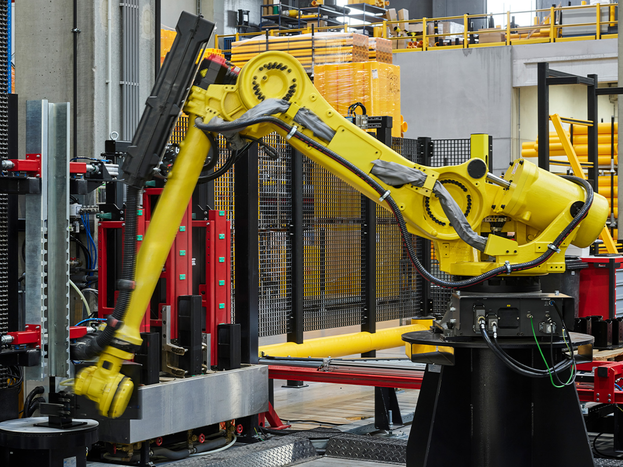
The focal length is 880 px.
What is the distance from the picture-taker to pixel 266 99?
15.5 feet

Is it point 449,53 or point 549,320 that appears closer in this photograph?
point 549,320

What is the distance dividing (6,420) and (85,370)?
34.8 inches

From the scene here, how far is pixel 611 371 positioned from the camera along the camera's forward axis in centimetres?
580

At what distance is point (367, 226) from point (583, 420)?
5.10 meters

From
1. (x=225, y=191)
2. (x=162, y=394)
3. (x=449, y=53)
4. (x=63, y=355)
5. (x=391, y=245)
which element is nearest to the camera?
(x=63, y=355)

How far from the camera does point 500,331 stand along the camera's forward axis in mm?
4691

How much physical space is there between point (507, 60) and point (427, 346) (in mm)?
17095

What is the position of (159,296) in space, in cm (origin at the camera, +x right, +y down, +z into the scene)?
(-110, 45, 634)

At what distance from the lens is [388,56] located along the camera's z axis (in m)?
17.6

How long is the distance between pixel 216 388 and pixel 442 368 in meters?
2.06

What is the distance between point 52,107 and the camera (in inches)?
176

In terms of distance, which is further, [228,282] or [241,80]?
[228,282]

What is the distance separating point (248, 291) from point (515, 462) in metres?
2.93

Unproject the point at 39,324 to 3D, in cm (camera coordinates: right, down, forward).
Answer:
(-137, 46, 443)

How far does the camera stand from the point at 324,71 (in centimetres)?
1598

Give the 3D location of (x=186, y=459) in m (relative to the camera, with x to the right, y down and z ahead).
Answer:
(-0.83, 1.50, 5.82)

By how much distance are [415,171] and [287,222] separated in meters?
3.91

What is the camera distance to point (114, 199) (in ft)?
20.9

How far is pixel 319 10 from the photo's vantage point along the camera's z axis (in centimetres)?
2344

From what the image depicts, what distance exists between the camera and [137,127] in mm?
4461

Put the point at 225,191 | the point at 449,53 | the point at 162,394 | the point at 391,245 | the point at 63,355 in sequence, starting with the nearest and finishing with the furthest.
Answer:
the point at 63,355
the point at 162,394
the point at 225,191
the point at 391,245
the point at 449,53

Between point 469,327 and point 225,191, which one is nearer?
point 469,327
